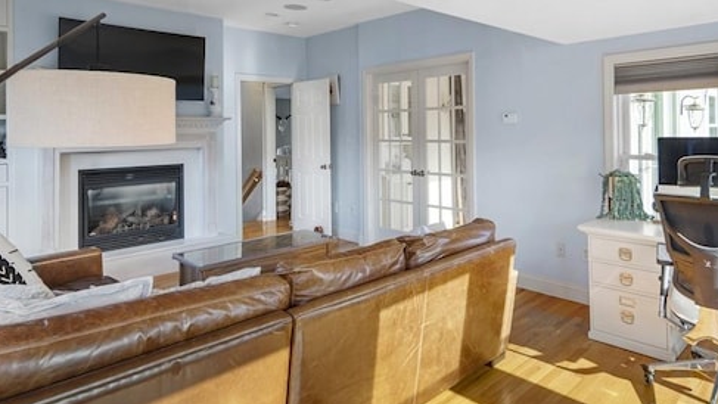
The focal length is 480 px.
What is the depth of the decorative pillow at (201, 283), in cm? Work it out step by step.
Endpoints: (153, 294), (261, 269)
True span ≈ 40.0 cm
Span in pixels = √((261 - 153)² + (294 - 269)²) = 111 px
Distance = focal length × true span / span in pixels = 480 × 40.0 / 111 = 173.0 cm
